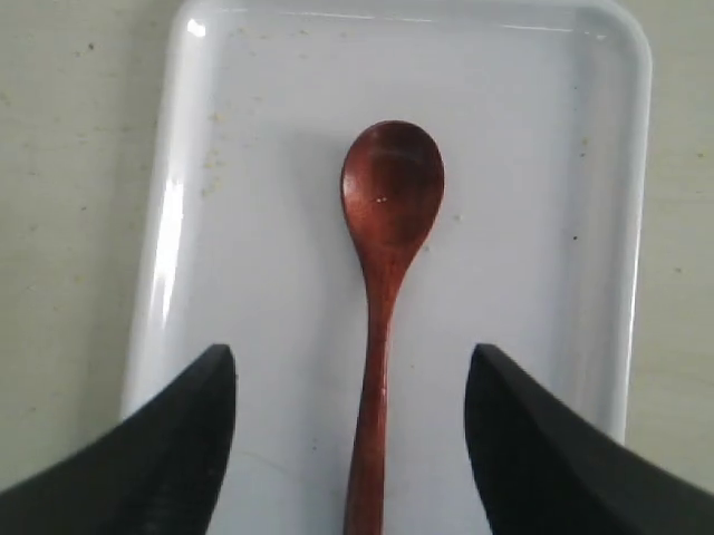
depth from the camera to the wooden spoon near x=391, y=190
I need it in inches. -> 8.7
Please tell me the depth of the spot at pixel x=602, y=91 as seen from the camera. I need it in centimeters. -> 22.8
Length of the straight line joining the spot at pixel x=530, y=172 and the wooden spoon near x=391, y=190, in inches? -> 2.3
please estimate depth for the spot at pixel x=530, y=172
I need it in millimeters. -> 228
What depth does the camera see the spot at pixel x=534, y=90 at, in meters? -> 0.232
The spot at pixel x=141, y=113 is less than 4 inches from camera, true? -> No.
